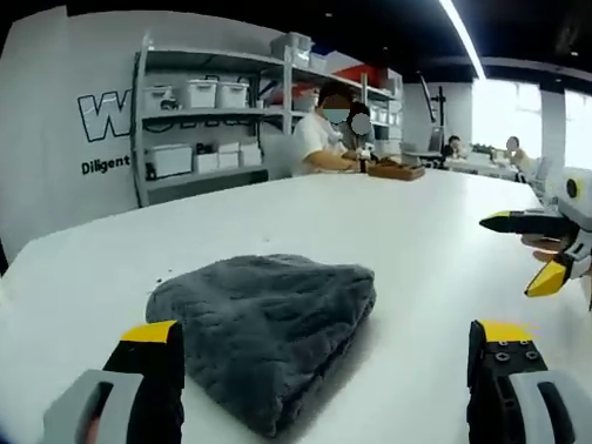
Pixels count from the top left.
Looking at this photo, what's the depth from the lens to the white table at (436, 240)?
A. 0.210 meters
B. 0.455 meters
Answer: B
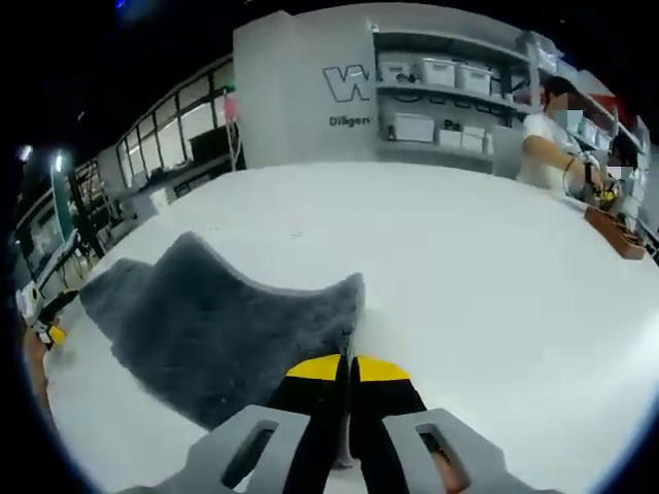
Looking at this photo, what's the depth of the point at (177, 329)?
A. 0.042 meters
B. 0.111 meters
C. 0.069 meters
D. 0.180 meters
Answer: D
